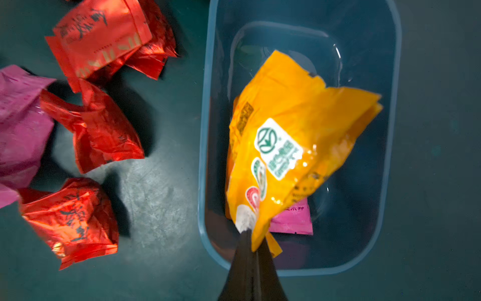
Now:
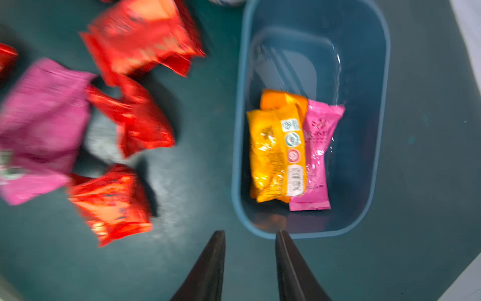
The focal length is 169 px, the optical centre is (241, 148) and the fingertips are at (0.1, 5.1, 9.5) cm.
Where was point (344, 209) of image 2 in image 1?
[345, 237]
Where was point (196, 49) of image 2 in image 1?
[165, 48]
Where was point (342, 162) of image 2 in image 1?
[341, 178]
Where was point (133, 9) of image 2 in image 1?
[93, 6]
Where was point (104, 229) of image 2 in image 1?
[63, 251]
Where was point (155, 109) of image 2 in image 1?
[116, 117]
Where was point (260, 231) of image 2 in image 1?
[221, 258]
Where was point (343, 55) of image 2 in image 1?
[344, 49]
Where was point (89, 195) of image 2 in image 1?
[44, 213]
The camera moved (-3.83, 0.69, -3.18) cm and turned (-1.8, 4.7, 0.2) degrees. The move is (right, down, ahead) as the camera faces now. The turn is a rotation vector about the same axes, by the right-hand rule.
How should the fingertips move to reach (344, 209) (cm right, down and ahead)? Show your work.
Match in image 1: (345, 237)
Lens distortion: small
Without the rotation = (345, 237) rotated by (1.8, -4.7, -0.2) degrees = (326, 226)
Disparity in x = 326 - 344 = -18 px
Pixels from centre = 326 - 241 = 85 px
Depth = (focal length * move right - pixels from centre * move ahead) / disparity = (169 * (-3.83) - 85 * (-3.18)) / (-18) = (-647.27 - (-270.3)) / (-18) = -376.97 / (-18) = 20.9 cm
Right of the camera: about 12.7 cm
Down from the camera: about 7.0 cm
Offset = (right, down, depth) - fingertips = (12.7, 7.0, 20.9) - (0.1, 5.1, 9.5) = (12.6, 1.9, 11.4) cm
Would closing now pinch that exact spot? no
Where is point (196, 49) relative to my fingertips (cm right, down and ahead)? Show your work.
Match in image 1: (165, 48)
Lens distortion: small
Without the rotation = (165, 48) rotated by (1.8, -4.7, -0.2) degrees = (146, 37)
Disparity in x = 146 - 196 = -50 px
Pixels from centre = 146 - 241 = -95 px
Depth = (focal length * move right - pixels from centre * move ahead) / disparity = (169 * (-3.83) - (-95) * (-3.18)) / (-50) = (-647.27 - 302.1) / (-50) = -949.37 / (-50) = 19.0 cm
Right of the camera: about -5.2 cm
Down from the camera: about -10.5 cm
Offset = (right, down, depth) - fingertips = (-5.2, -10.5, 19.0) - (0.1, 5.1, 9.5) = (-5.3, -15.6, 9.5) cm
Would closing now pinch that exact spot? no
